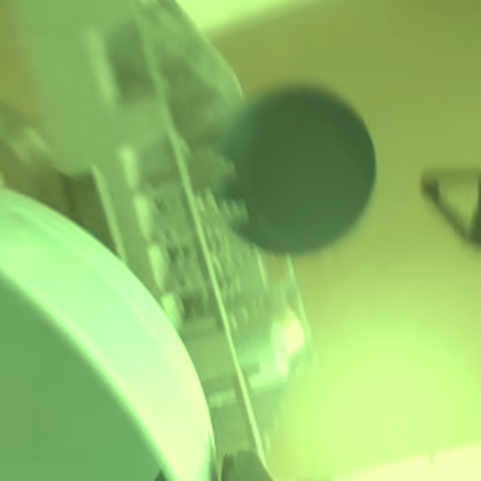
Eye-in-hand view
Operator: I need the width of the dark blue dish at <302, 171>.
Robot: 0.19 m
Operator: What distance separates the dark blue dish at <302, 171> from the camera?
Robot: 0.73 m
